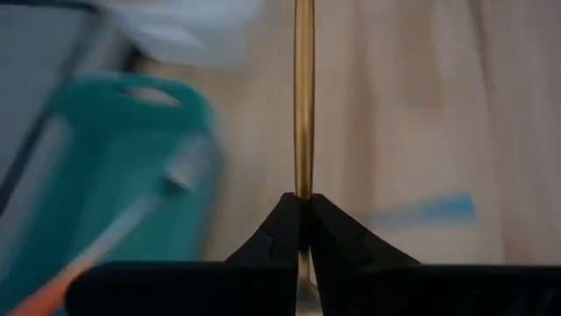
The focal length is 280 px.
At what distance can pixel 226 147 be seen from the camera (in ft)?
0.951

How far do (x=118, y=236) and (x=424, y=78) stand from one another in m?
0.349

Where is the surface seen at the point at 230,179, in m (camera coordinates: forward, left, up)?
(0.277, 0.051, -0.018)

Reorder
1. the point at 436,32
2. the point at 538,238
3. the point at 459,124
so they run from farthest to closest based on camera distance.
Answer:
the point at 436,32 → the point at 459,124 → the point at 538,238

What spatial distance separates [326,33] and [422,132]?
163 mm

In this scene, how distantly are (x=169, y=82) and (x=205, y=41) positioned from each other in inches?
2.78

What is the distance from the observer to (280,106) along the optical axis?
30.6 cm

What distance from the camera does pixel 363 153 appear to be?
28.0 centimetres

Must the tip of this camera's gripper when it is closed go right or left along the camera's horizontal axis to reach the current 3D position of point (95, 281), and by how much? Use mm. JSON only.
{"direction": "left", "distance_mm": 33}

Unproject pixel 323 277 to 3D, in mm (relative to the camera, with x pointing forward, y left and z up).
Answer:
(83, -12, -34)

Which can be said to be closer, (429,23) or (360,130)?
(360,130)

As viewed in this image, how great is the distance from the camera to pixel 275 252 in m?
0.063

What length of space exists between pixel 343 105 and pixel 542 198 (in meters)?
0.200

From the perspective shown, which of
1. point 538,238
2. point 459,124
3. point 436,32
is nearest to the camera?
point 538,238

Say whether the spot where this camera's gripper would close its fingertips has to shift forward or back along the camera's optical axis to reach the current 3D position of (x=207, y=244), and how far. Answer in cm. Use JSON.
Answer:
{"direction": "forward", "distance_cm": 14.4}

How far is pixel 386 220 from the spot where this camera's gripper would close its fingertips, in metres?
0.171

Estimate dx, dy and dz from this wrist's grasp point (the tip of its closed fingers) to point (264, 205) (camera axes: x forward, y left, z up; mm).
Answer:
(156, 27, -23)

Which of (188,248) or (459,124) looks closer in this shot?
(188,248)

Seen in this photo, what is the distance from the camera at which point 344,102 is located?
30.3cm

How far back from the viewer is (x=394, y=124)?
0.951 ft

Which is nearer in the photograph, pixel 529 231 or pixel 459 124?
pixel 529 231

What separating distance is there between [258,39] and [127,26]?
137mm

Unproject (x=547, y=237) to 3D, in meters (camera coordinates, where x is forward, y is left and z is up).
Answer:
(0.242, -0.228, -0.066)

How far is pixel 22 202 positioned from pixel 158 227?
0.141m

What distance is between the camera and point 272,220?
3.17 inches

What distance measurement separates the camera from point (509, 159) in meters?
0.269

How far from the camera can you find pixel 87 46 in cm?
34.1
